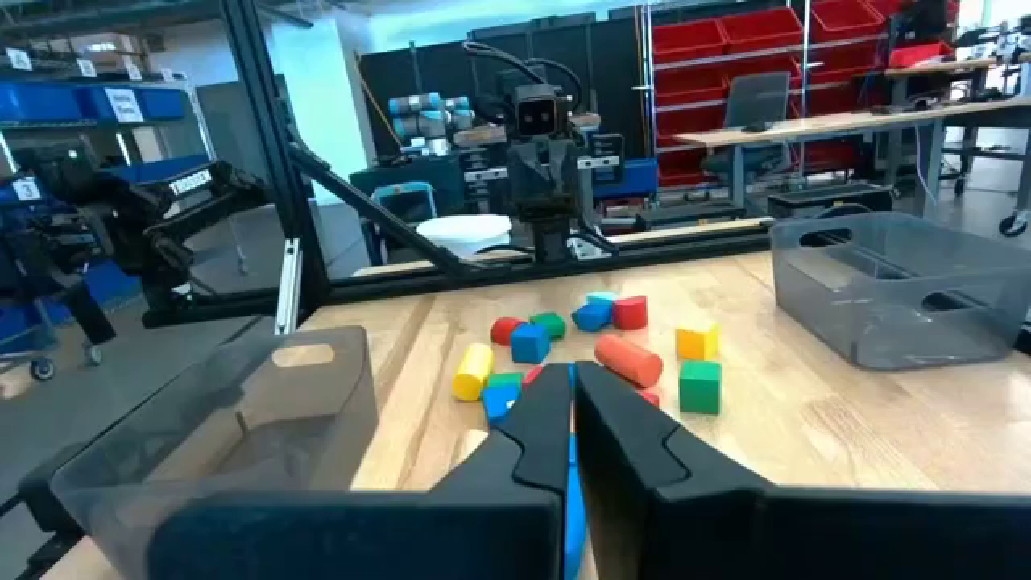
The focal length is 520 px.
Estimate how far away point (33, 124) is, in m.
3.33
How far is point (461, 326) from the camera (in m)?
0.63
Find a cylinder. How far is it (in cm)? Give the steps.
Pixel: (635, 363)
Opposite edges: (596, 345), (658, 376)
Size in the image = √((658 − 596)² + (376 − 345)²) = 69 px
Physical size ≈ 6.3 cm
Depth = focal length × physical size / size in the image = 520 × 6.3 / 69 = 47.5 cm
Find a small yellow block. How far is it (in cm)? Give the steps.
Pixel: (696, 339)
Opposite edges: (677, 342), (719, 342)
Size in the image = 719 − 677 = 42 px
Physical size ≈ 3.8 cm
Depth = focal length × physical size / size in the image = 520 × 3.8 / 42 = 47.0 cm
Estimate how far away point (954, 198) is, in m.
3.28
